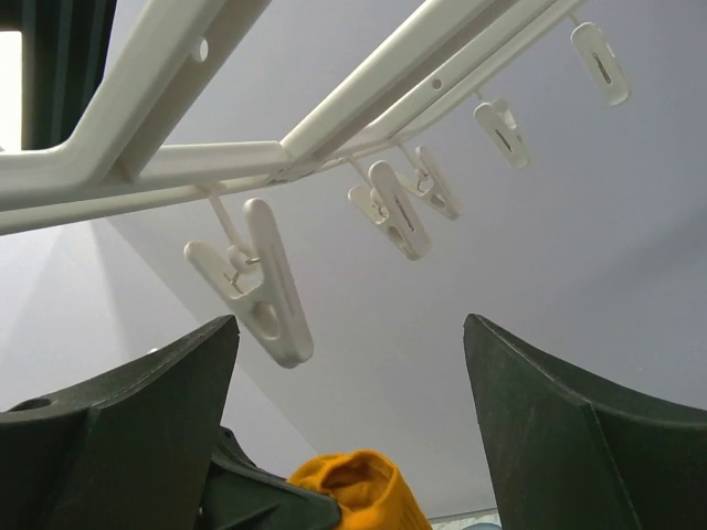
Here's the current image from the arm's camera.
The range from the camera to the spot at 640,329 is 46 centimetres.
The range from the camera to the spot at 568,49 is 39 centimetres.
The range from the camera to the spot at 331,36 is 50 centimetres.
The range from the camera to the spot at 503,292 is 53 centimetres.
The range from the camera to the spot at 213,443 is 12 centimetres.
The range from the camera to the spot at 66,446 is 6 centimetres.
